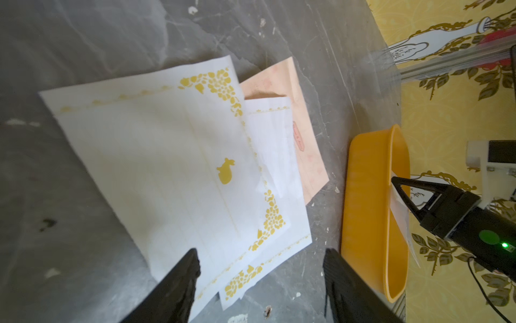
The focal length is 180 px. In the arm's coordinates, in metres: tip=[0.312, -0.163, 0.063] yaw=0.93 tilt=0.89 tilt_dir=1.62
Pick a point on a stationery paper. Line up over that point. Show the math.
Stationery paper: at (154, 129)
Going straight down, the gripper lands at: (213, 233)
Offset right in the image ≈ -0.039 m
Offset up in the image ≈ 0.067 m
Image right, in the arm's axes = (cos(yaw), sin(yaw)) = (cos(0.93), sin(0.93)) = (0.598, 0.802)
Image up, in the arm's axes = (-sin(yaw), cos(yaw)) = (-0.802, 0.598)
Move = offset right * image right + offset up * image up = -0.039 * (0.598, 0.802) + 0.067 * (-0.802, 0.598) = (-0.077, 0.009) m
Goal = tip + move = (0.312, -0.163) + (-0.077, 0.009) = (0.235, -0.154) m
Length of the move = sqrt((-0.077)^2 + 0.009^2) = 0.078 m
Already lined up (within 0.02 m)? 0.078 >= 0.02, so no
